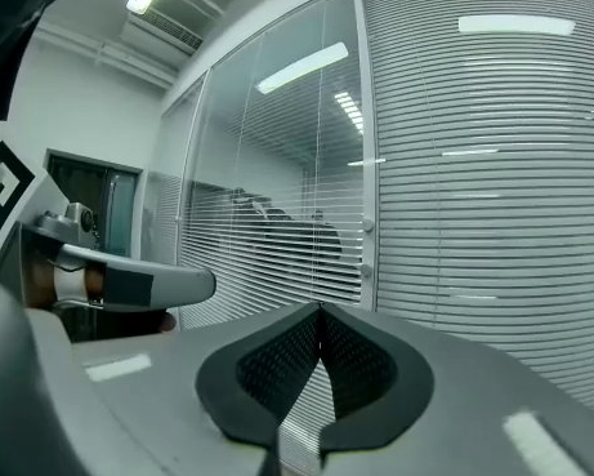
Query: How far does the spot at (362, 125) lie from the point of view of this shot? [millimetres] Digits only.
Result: 437
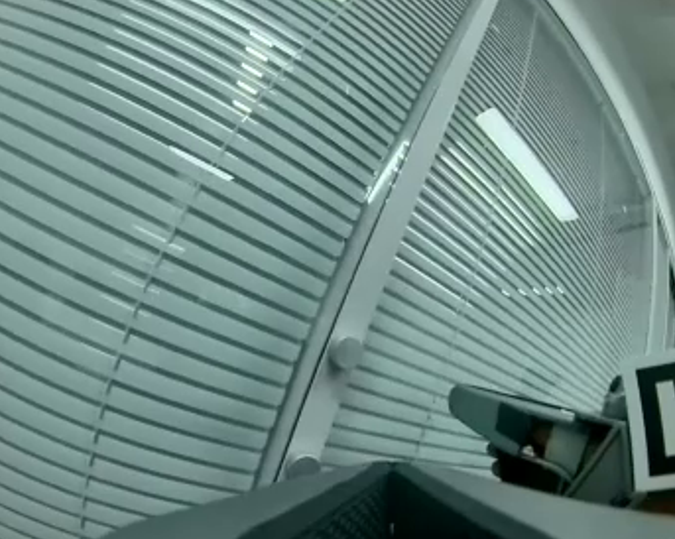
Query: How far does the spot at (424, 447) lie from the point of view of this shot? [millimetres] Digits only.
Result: 353
